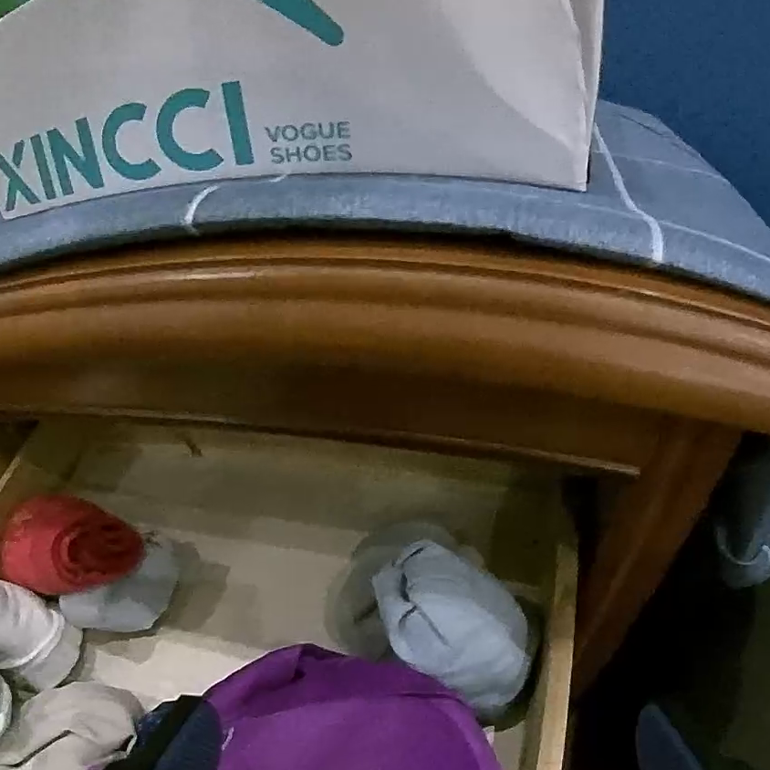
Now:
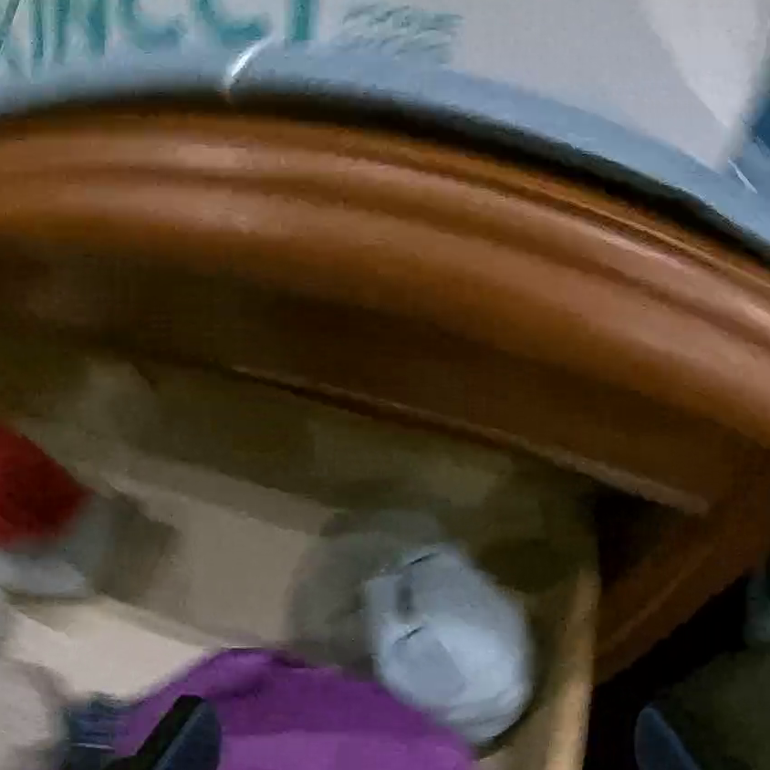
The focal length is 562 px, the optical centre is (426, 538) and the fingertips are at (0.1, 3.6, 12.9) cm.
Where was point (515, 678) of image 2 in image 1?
[508, 644]
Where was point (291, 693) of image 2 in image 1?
[319, 682]
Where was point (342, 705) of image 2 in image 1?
[360, 681]
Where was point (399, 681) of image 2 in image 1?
[406, 656]
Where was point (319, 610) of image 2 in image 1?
[349, 614]
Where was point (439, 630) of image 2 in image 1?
[429, 605]
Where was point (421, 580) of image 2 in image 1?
[414, 568]
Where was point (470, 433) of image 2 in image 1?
[441, 445]
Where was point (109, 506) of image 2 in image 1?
[169, 553]
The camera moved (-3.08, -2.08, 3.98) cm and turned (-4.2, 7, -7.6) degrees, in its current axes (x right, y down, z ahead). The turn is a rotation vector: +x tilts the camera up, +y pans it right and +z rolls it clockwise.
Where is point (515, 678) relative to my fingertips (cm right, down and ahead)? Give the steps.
Same point in image 1: (508, 644)
Lens distortion: small
Without the rotation = (508, 644) rotated by (4.2, -7, 7.6) degrees = (427, 606)
Shift in x = 427 − 515 = -88 px
Pixels from centre = 427 − 426 = 1 px
Depth = (focal length × move right − pixels from centre × move ahead) ÷ shift = (562 × (-3.08) − 1 × 3.98) ÷ (-88) = (-1730.96 − 3.98) ÷ (-88) = -1734.94 ÷ (-88) = 19.7 cm
Right of the camera = (x − centre x) × depth ÷ focal length = (515 − 426) × 19.7 ÷ 562 = 3.1 cm
Down from the camera = (y − centre y) × depth ÷ focal length = (678 − 538) × 19.7 ÷ 562 = 4.9 cm
Offset = (right, down, depth) − fingertips = (3.1, 4.9, 19.7) − (0.1, 3.6, 12.9) = (3.0, 1.3, 6.8) cm
Would closing now pinch that exact spot? no
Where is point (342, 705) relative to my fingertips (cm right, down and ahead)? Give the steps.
Same point in image 1: (360, 681)
Lens distortion: small
Without the rotation = (360, 681) rotated by (4.2, -7, 7.6) degrees = (275, 626)
Shift in y = 626 − 705 = -79 px
Pixels from centre = 626 − 538 = 88 px
Depth = (focal length × move down − pixels from centre × move ahead) ÷ shift = (562 × (-2.08) − 88 × 3.98) ÷ (-79) = (-1168.96 − 350.24) ÷ (-79) = -1519.2 ÷ (-79) = 19.2 cm
Right of the camera ≈ -3.0 cm
Down from the camera ≈ 5.9 cm
Offset = (right, down, depth) − fingertips = (-3.0, 5.9, 19.2) − (0.1, 3.6, 12.9) = (-3.1, 2.3, 6.3) cm
Would closing now pinch that exact spot? no
